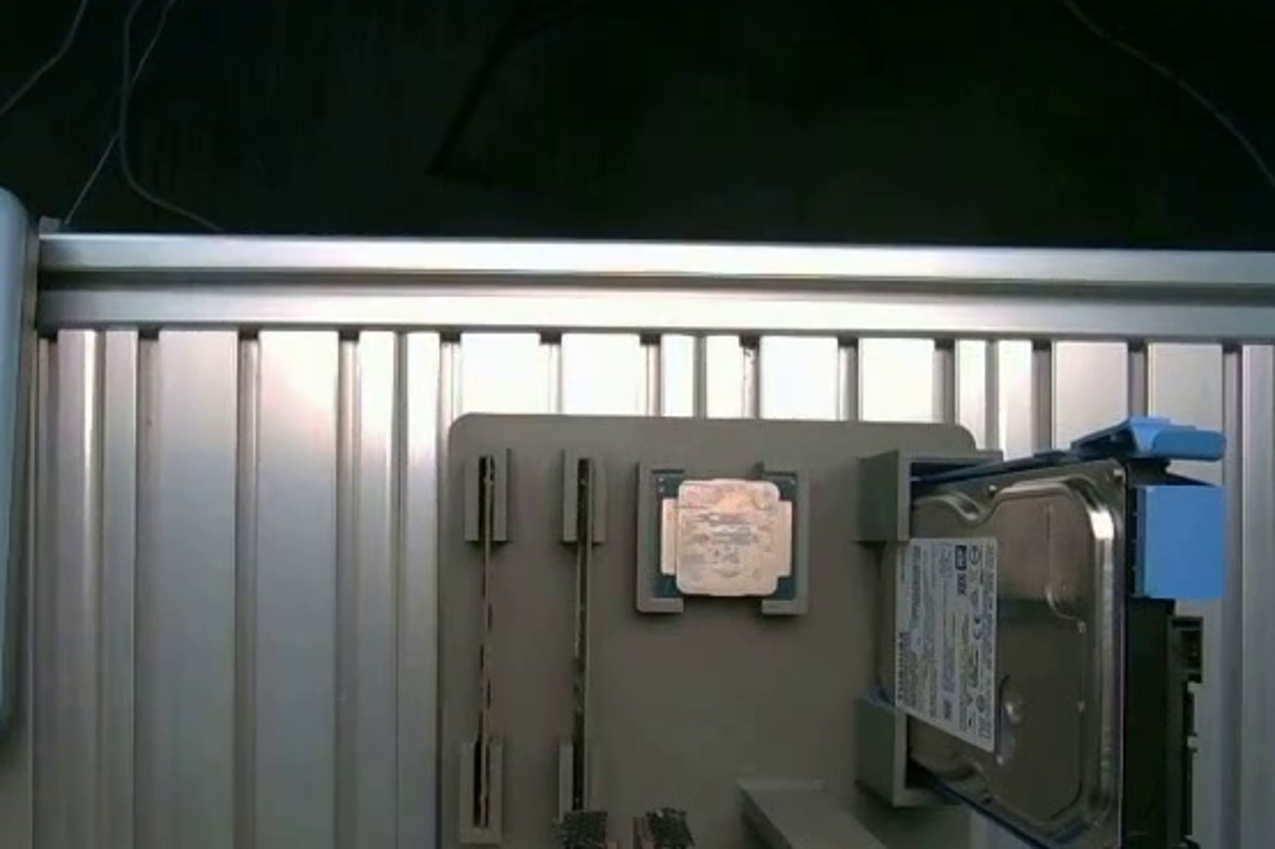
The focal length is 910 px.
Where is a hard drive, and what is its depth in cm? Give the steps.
Location: (1039, 677)
Endpoints: (1041, 465), (1041, 845)
Apparent size = 845 - 465 = 380 px
Physical size ≈ 10.1 cm
Distance from the camera = focal length · physical size / apparent size = 910 · 10.1 / 380 = 24.2 cm
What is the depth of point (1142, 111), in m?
1.222
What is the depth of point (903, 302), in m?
0.366
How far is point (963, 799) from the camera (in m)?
0.286
